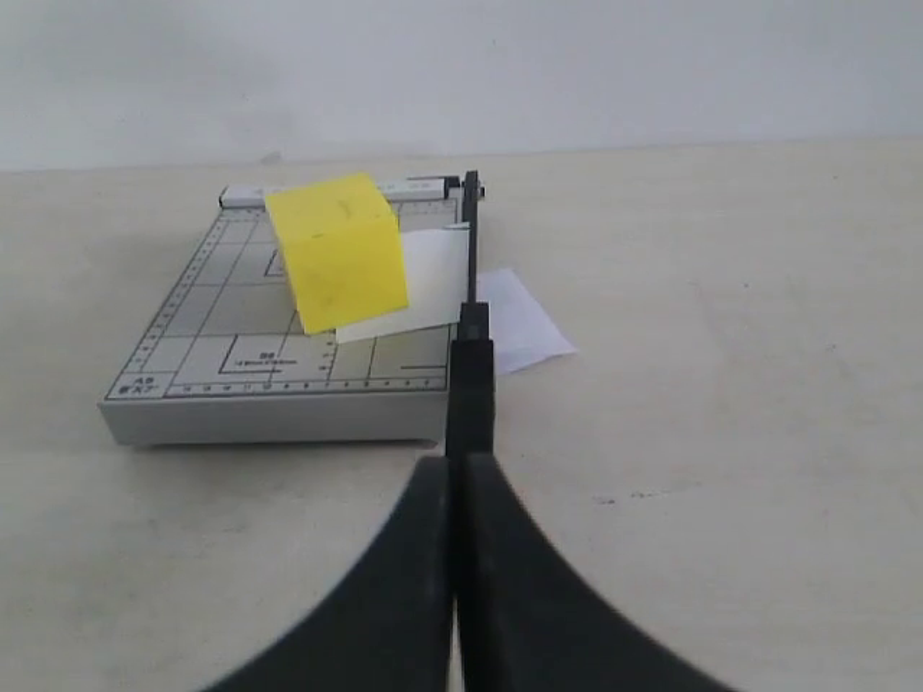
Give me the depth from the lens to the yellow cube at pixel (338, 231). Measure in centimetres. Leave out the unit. 36.2
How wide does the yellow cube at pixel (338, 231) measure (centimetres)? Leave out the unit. 6.0
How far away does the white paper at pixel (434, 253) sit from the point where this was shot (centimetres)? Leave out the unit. 45.0
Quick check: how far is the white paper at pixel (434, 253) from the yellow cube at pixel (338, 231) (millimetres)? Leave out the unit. 99
